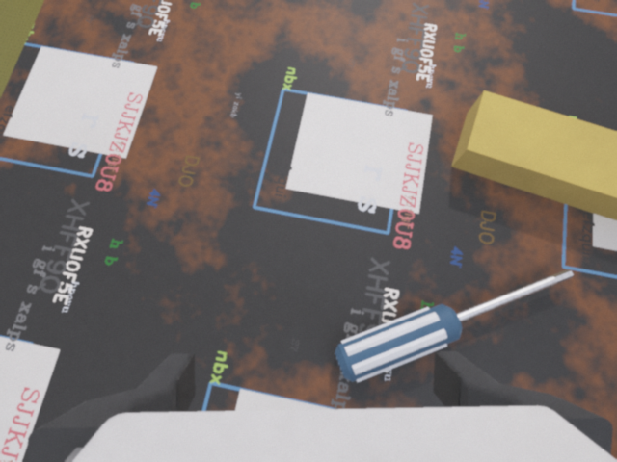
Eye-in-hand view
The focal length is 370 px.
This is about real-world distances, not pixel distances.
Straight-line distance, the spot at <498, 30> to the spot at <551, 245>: 14.3 centimeters.
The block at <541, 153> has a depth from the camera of 19.5 centimeters.
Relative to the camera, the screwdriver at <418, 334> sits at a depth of 17.7 centimeters.
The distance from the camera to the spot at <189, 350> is 19.4 centimeters.
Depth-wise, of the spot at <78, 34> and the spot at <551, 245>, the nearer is the spot at <551, 245>.
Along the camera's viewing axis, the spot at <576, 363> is 19.2 centimeters out.
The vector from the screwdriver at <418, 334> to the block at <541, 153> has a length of 11.5 centimeters.
